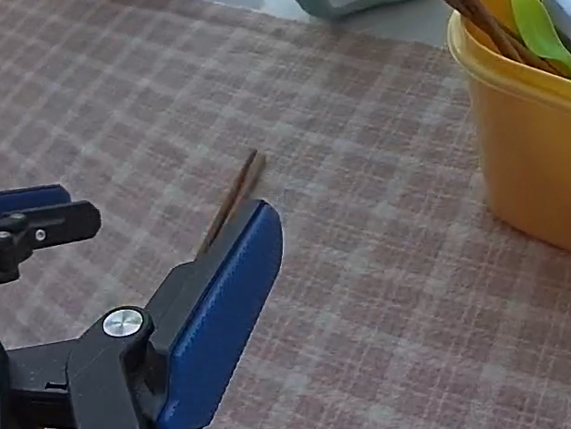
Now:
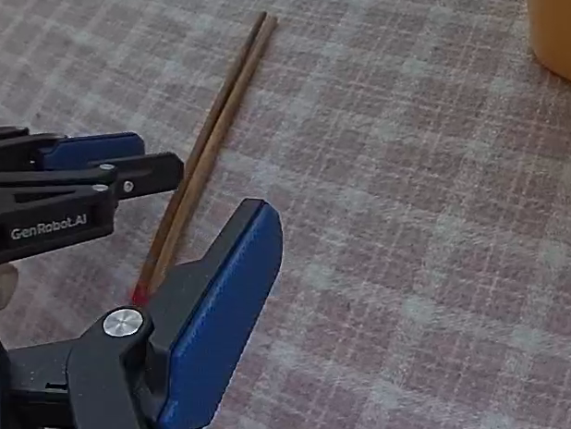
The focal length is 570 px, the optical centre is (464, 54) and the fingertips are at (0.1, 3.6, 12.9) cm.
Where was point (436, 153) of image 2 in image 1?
[399, 286]
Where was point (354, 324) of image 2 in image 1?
[326, 424]
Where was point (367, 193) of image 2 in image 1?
[340, 317]
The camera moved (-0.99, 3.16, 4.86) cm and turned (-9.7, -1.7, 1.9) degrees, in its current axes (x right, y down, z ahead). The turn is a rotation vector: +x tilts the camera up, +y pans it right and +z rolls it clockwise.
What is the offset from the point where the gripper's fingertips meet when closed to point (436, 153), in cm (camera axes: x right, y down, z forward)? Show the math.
Same point in image 1: (399, 286)
Lens distortion: too large to triangulate
Depth by eye ≈ 26.6 cm
Right of the camera = (x - centre x) × depth / focal length = (436 - 464) × 26.6 / 570 = -1.3 cm
Down from the camera = (y - centre y) × depth / focal length = (153 - 54) × 26.6 / 570 = 4.6 cm
From the fingertips = (right, down, depth) - fingertips = (-1.3, 4.6, 26.6) - (0.1, 3.6, 12.9) = (-1.4, 1.0, 13.7) cm
Between the fingers? no
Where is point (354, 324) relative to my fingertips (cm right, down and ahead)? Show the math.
Same point in image 1: (326, 424)
Lens distortion: too large to triangulate
Depth by eye ≈ 21.8 cm
Right of the camera ≈ -4.6 cm
Down from the camera ≈ 11.4 cm
From the fingertips = (right, down, depth) - fingertips = (-4.6, 11.4, 21.8) - (0.1, 3.6, 12.9) = (-4.7, 7.8, 8.9) cm
Between the fingers? no
